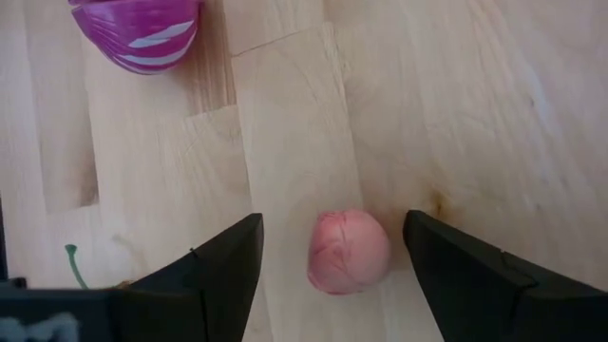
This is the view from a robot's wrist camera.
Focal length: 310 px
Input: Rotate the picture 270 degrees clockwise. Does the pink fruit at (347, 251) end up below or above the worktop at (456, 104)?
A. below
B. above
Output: A.
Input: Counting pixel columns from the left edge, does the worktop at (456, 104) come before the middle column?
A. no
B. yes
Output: A.
